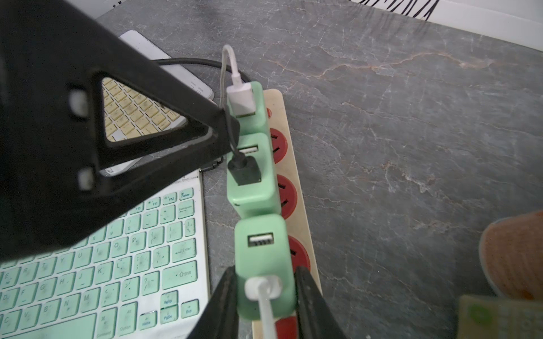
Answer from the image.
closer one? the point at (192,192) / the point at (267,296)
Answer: the point at (267,296)
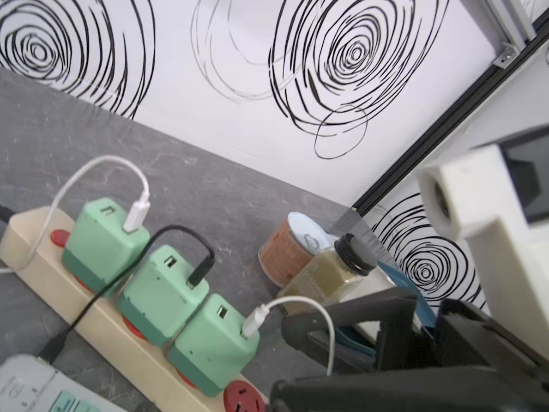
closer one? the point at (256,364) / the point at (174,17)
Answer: the point at (256,364)
